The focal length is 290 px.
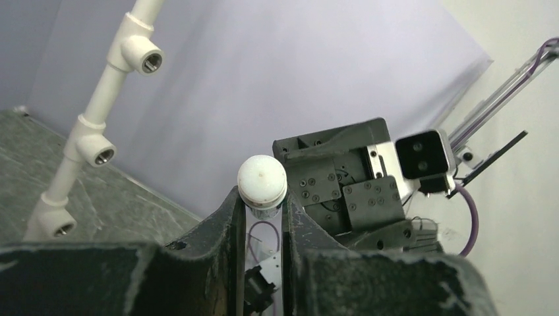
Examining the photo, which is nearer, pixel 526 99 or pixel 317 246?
pixel 317 246

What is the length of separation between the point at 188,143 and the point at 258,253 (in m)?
0.407

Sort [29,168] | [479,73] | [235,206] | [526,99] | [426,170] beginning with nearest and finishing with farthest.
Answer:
[235,206] < [426,170] < [29,168] < [479,73] < [526,99]

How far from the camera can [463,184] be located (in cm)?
67.5

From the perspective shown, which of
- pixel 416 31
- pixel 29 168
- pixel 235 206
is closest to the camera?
pixel 235 206

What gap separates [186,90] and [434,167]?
677 millimetres

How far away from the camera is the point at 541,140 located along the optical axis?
96.8cm

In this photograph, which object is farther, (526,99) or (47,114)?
(526,99)

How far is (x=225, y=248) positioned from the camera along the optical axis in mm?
76

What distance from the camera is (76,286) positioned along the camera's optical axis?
31 mm

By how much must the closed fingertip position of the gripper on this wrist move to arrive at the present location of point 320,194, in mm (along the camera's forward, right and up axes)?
(94, 41, -12)

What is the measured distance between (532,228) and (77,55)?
5.538 feet

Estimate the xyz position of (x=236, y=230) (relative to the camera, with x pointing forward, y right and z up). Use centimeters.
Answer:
(9.1, -1.3, -2.3)

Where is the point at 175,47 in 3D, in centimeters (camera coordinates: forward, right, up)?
(72.7, -26.6, 29.0)

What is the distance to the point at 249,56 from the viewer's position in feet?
2.426

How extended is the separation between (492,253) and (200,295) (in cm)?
150.1

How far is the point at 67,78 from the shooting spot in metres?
0.767

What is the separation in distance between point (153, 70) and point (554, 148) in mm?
1282

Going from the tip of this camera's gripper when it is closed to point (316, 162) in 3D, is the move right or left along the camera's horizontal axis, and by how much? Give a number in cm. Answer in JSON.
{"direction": "right", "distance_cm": 3.8}

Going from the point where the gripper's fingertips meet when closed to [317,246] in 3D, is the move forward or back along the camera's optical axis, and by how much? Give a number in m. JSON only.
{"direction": "back", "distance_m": 0.073}

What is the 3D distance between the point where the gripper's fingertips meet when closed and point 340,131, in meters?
0.128

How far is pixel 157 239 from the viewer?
71.4cm

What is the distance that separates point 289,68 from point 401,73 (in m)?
0.306

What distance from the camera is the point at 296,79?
768 mm

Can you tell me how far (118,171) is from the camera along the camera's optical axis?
81.3 centimetres

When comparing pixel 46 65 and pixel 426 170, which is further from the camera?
pixel 46 65

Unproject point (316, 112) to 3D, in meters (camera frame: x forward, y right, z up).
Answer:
(0.806, 0.105, 0.135)
